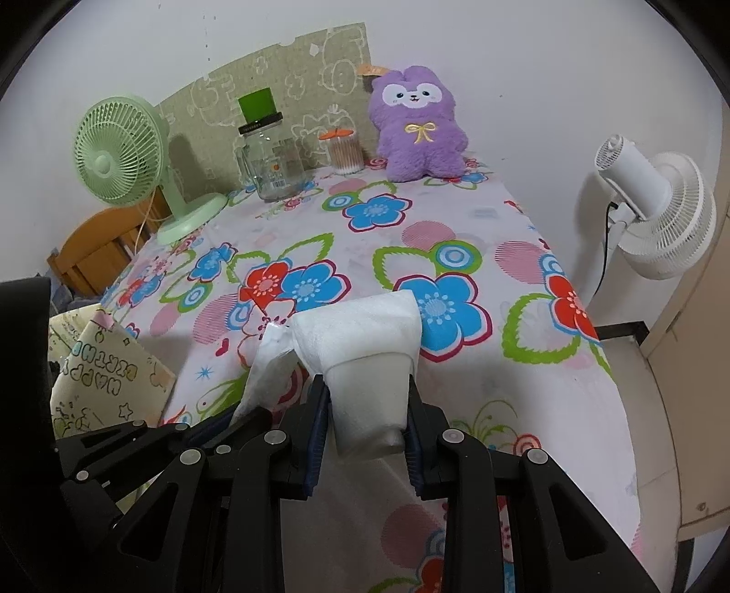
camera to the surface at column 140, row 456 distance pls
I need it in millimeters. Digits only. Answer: 83
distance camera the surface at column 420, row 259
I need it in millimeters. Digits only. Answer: 247
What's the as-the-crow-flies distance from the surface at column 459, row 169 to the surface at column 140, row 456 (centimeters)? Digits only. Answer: 45.2
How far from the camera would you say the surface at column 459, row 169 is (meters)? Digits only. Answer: 0.354
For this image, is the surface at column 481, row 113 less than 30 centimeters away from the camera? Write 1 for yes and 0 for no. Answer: 0
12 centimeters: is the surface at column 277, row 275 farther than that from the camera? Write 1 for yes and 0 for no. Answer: 1
